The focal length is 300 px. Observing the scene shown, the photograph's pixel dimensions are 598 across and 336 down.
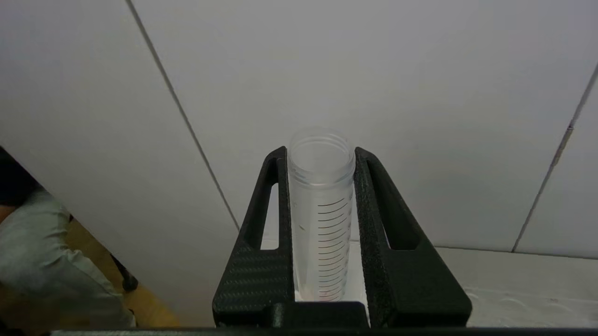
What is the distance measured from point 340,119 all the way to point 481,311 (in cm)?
28.1

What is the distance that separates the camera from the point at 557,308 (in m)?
0.336

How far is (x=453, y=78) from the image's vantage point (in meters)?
0.279

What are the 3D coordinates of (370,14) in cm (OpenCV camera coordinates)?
(6.5, -13.2, 26.2)

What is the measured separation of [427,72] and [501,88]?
0.069 m

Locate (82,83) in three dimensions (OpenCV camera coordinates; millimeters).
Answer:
(-281, -108, 394)

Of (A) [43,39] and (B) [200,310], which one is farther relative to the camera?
(B) [200,310]

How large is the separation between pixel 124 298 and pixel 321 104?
1486 mm

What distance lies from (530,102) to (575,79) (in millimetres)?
34

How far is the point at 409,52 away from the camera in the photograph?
274 mm

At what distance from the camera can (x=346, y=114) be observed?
0.329 metres

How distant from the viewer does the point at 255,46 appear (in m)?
0.305

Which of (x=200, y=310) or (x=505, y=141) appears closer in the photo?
(x=505, y=141)

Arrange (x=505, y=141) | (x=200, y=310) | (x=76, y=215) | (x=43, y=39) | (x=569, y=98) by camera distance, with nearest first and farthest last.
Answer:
(x=569, y=98) < (x=505, y=141) < (x=43, y=39) < (x=76, y=215) < (x=200, y=310)

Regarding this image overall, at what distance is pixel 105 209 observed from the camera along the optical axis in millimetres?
625

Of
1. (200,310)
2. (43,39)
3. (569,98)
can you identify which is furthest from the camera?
(200,310)

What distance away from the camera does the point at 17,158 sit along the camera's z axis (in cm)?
57.8

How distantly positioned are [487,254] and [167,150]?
1.563 ft

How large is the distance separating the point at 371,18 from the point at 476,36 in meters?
0.089

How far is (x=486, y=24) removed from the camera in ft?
0.804

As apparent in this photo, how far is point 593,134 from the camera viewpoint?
283 millimetres

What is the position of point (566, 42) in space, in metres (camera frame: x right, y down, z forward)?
(0.218, -0.099, 0.241)

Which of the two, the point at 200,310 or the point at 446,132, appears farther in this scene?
the point at 200,310
